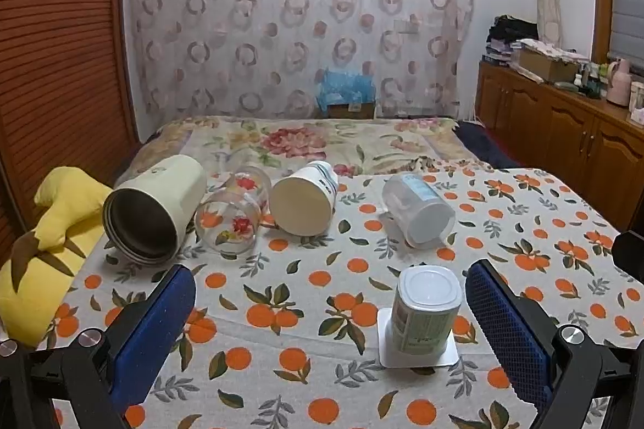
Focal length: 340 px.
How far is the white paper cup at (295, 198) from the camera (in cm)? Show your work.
Actual span ≈ 7.1 cm
Edges: (270, 198), (336, 198)
Apparent span = 336 - 270 = 66 px
Depth = focal length × actual span / apparent span = 340 × 7.1 / 66 = 36.6 cm
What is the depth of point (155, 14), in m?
1.833
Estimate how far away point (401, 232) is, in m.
0.375
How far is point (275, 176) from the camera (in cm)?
107.8
